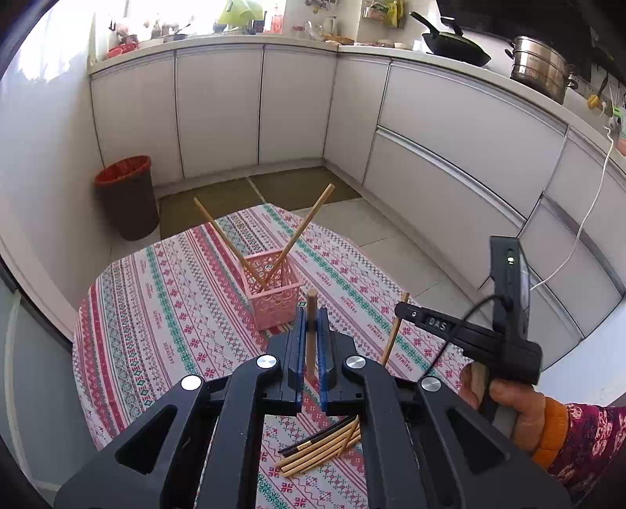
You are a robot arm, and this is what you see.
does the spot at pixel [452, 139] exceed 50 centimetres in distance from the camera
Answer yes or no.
yes

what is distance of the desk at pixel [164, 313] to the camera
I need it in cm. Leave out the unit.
36.0

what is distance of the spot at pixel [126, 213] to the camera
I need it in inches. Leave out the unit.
28.7

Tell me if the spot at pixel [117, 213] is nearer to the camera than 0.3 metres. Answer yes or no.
no

